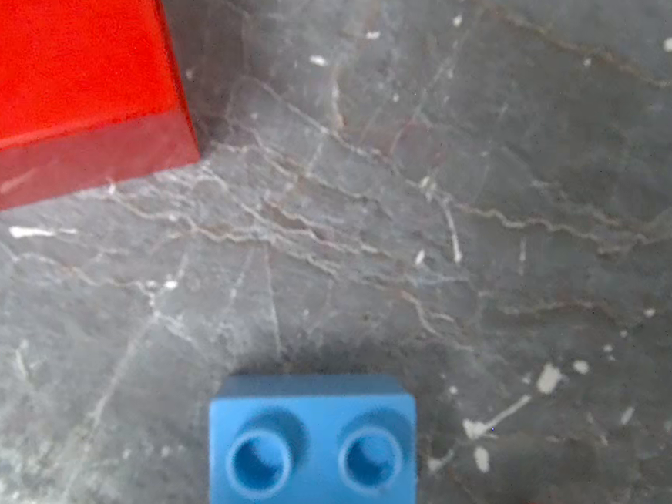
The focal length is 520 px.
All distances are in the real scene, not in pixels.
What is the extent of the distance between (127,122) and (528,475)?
9.6cm

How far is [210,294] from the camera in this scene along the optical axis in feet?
0.312

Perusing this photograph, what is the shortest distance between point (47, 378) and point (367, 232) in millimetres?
63

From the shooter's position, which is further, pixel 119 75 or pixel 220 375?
pixel 220 375

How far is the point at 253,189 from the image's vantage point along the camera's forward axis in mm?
97

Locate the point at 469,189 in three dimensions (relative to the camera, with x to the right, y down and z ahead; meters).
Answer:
(0.026, -0.011, 0.105)

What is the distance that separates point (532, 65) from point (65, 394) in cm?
10.7

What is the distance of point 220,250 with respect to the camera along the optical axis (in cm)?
9.6

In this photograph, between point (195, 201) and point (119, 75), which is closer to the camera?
point (119, 75)

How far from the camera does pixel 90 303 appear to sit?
3.60 inches

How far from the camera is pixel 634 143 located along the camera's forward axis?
111mm

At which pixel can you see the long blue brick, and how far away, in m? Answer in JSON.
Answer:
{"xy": [312, 486], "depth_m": 0.077}

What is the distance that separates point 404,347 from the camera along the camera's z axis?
10.1 cm

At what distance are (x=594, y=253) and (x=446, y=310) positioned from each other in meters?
0.034

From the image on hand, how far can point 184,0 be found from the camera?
0.097 meters

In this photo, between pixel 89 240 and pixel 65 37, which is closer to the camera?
pixel 65 37

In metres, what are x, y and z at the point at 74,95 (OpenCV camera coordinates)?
(-0.032, -0.018, 0.064)

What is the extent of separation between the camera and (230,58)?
98 mm
